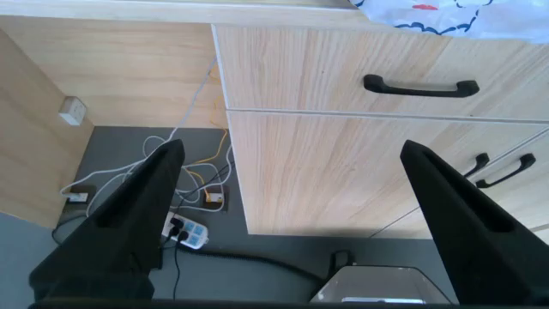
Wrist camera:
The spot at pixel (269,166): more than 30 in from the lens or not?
no
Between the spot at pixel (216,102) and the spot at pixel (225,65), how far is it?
30.0 in
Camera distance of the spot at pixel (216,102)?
40.9 in
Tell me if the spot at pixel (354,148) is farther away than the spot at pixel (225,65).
yes
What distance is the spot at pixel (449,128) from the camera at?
15.9 in
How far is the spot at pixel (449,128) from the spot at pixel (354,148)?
5.3 in
